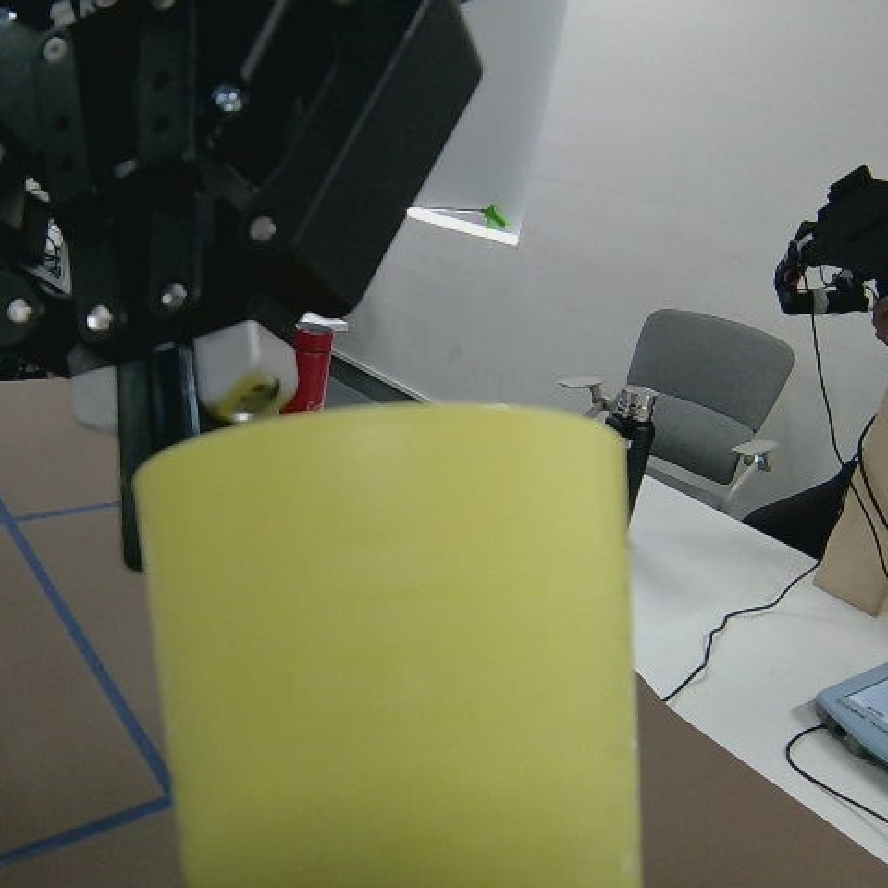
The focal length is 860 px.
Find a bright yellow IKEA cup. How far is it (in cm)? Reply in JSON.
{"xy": [391, 602], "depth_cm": 11.0}
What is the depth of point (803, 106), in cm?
241.9
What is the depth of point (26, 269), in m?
0.201
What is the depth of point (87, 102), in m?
0.184
